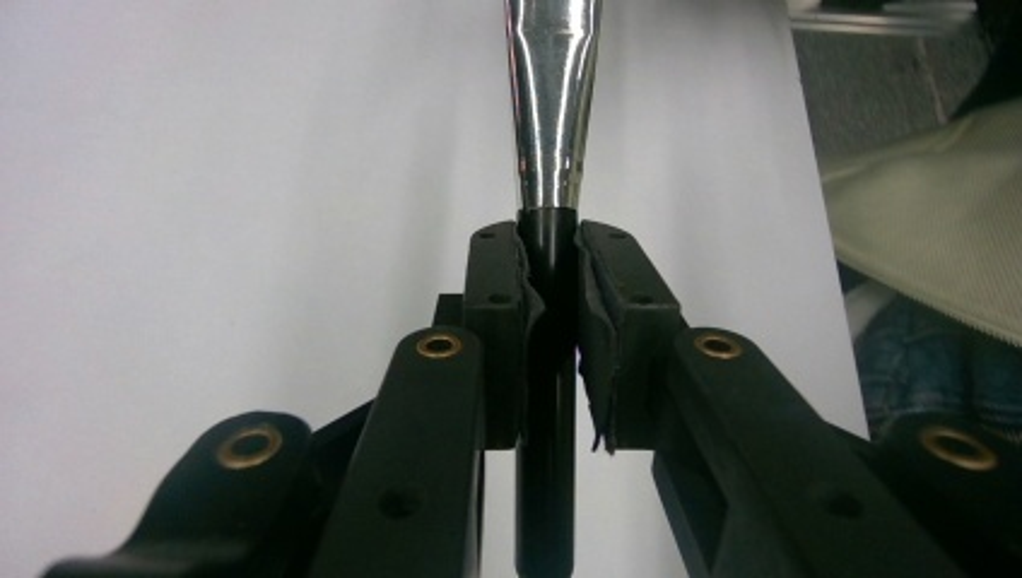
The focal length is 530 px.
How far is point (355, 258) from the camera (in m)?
0.249
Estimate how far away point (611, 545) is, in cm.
19.9
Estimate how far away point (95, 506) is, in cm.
20.9
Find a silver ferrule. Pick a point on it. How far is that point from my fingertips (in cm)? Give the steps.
Where the fingertips would meet: pixel (557, 298), depth ~ 11.2 cm
Silver ferrule: pixel (550, 25), depth ~ 8.9 cm
Forward = object depth - fingertip depth = 8.9 - 11.2 = -2.3 cm
Right of the fingertips ~ -0.3 cm
Down from the fingertips ~ -4.7 cm
Distance = sqrt(forward**2 + right**2 + down**2) = sqrt((-2.3)**2 + (-0.3)**2 + (-4.7)**2) = 5.2 cm
